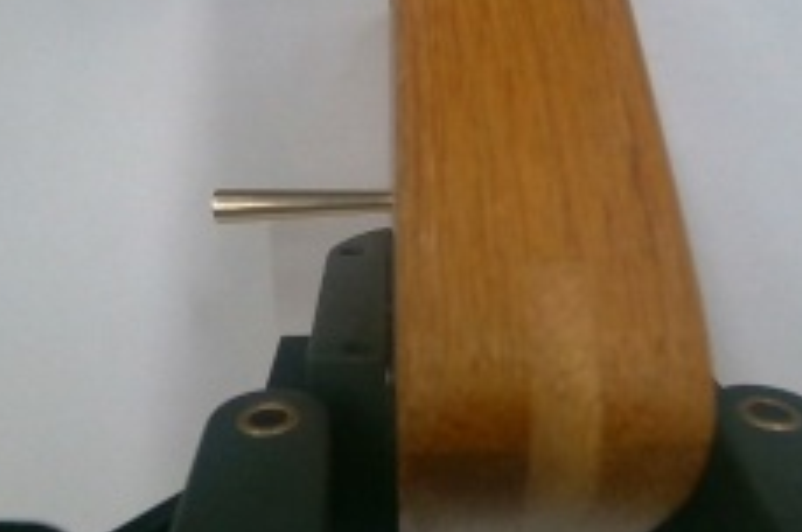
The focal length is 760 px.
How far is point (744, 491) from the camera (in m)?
0.064
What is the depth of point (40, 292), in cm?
19.2
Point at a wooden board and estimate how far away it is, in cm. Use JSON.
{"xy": [551, 362], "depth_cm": 6.1}
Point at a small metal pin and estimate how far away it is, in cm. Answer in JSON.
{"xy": [239, 204], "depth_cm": 20.0}
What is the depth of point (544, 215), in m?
0.066
